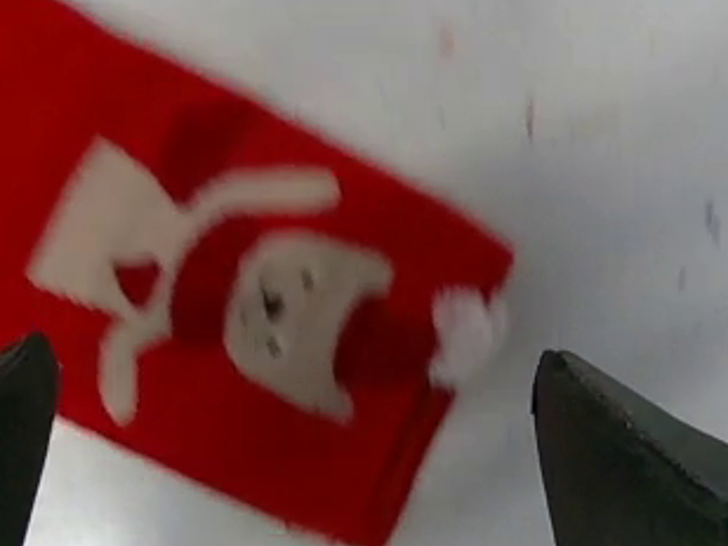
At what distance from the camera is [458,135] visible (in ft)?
0.740

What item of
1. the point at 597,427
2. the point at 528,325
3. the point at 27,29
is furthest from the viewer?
the point at 528,325

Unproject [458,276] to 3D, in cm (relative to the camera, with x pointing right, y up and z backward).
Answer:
(2.3, -0.1, -22.6)

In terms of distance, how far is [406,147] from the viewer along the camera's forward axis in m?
0.224

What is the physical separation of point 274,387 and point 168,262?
39 mm

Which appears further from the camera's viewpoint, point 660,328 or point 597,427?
point 660,328

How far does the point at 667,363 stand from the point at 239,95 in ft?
0.411

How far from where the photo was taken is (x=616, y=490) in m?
0.108

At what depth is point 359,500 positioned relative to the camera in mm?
226

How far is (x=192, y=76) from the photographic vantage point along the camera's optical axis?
215mm

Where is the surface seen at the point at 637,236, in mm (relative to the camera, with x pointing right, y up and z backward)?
(68, 9, -232)

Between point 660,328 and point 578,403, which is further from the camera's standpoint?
point 660,328

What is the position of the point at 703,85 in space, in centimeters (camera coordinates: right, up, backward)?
(8.5, 4.7, -23.2)

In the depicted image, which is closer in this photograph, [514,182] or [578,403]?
[578,403]

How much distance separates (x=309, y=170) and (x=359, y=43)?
0.109ft

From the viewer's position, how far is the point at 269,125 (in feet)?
0.715

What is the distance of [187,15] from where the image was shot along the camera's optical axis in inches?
8.52

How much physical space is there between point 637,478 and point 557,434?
3.6 centimetres

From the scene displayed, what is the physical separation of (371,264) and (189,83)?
61 millimetres

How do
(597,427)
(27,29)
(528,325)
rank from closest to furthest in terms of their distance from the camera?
(597,427) → (27,29) → (528,325)

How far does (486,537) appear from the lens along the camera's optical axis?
0.231 metres

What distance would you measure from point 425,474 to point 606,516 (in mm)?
120

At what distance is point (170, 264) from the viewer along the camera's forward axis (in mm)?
216
